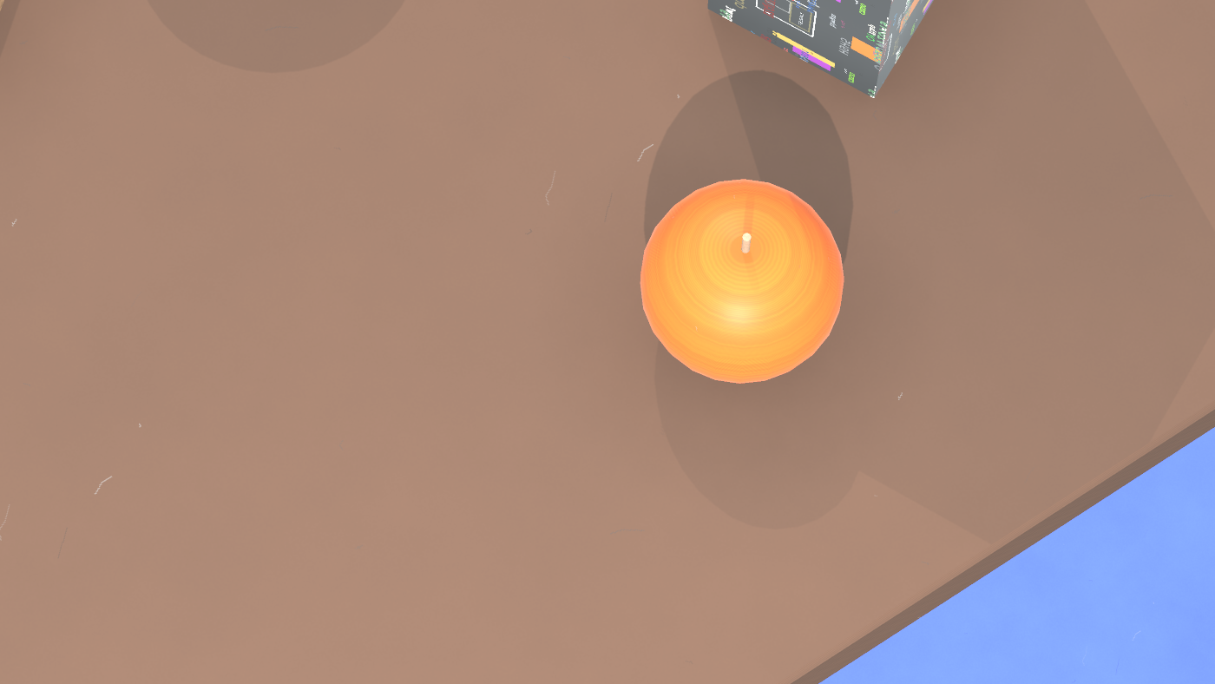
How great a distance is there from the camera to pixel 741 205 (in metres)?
1.214

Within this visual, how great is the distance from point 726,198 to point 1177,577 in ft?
3.211

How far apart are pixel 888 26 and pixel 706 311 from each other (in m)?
0.104

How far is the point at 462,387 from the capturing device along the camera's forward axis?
125.1cm

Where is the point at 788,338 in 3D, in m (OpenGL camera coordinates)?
(0.053, 0.001, -1.211)

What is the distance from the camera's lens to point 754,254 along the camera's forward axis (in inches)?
47.46

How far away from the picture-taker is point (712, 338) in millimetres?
1210

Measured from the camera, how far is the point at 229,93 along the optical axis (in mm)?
1282

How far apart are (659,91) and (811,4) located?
65 millimetres

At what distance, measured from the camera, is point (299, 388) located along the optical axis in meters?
1.250

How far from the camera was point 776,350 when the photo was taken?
121.3 cm

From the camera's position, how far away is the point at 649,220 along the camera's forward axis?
126.9 centimetres

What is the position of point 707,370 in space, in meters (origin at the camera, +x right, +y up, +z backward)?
(0.030, -0.008, -1.223)

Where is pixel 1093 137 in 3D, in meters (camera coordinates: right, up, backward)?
(0.152, 0.064, -1.279)

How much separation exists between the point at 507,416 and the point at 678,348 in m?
0.062

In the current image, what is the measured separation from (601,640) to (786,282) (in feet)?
0.397

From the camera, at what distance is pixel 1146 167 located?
1276mm

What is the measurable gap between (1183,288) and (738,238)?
150 mm
